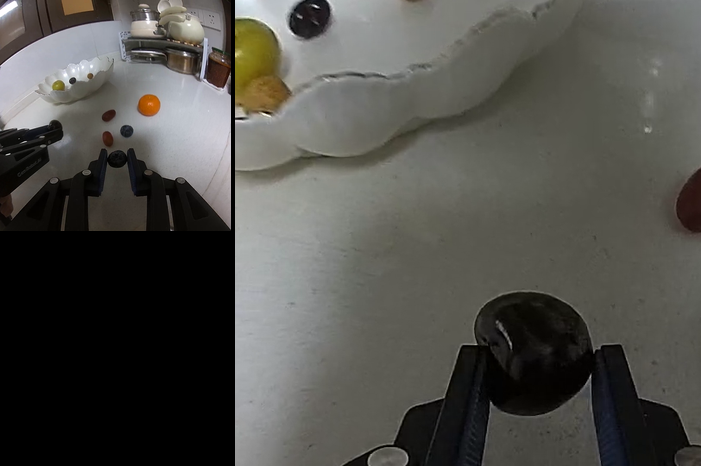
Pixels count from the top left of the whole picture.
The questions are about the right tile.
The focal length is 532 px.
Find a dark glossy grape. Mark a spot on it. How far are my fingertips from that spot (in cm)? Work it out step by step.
Where the fingertips would meet: at (539, 363), depth ≈ 13.1 cm
Dark glossy grape: at (533, 352), depth ≈ 11.4 cm
Ahead = object depth - fingertip depth = 11.4 - 13.1 = -1.7 cm
Right of the fingertips ≈ -0.1 cm
Down from the fingertips ≈ -0.7 cm
Distance = sqrt(ahead^2 + right^2 + down^2) = sqrt((-1.7)^2 + (-0.1)^2 + (-0.7)^2) = 1.8 cm
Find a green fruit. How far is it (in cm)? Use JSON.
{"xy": [240, 56], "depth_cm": 23.7}
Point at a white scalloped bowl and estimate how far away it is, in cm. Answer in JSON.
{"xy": [408, 110], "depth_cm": 20.1}
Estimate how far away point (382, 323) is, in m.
0.184
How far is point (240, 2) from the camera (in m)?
0.306
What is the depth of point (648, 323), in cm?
17.9
